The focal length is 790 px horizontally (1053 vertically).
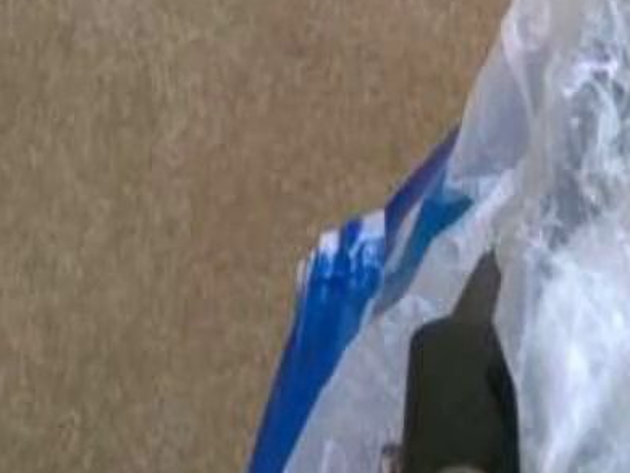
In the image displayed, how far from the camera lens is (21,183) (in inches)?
18.96

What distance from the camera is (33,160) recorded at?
488 mm

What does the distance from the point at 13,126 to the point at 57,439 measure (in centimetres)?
14.4

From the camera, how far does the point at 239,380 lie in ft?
1.542

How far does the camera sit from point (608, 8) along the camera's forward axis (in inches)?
4.73

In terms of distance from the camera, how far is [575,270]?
0.352ft

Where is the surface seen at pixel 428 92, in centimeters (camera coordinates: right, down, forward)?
(8.5, -8.0, 58.3)

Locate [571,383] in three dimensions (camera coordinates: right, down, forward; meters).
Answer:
(0.034, 0.015, 0.100)

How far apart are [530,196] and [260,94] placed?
1.418 feet

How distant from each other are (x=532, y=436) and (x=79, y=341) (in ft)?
1.274

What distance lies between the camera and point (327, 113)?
21.76 inches

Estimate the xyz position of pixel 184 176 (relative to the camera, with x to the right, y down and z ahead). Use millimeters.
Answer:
(-77, -27, 508)

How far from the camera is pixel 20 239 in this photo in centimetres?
47.0

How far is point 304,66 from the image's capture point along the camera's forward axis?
56.2cm

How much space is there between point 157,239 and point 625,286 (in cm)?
40.9

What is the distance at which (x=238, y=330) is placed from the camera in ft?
1.577

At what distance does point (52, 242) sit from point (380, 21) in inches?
10.25
